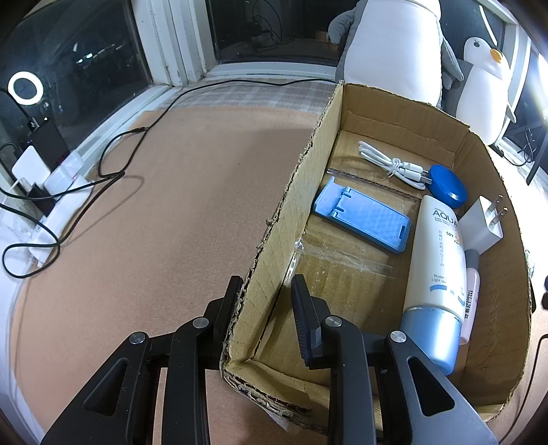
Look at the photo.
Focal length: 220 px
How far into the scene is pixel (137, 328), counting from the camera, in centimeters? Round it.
12 cm from the camera.

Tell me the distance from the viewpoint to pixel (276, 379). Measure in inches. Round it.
It's about 3 in away.

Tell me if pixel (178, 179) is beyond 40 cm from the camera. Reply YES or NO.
NO

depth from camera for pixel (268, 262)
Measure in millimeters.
Pixel (268, 262) sits about 91 mm away.

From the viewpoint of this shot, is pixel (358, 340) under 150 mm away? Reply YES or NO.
YES

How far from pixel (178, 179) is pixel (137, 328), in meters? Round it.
About 0.14 m apart.

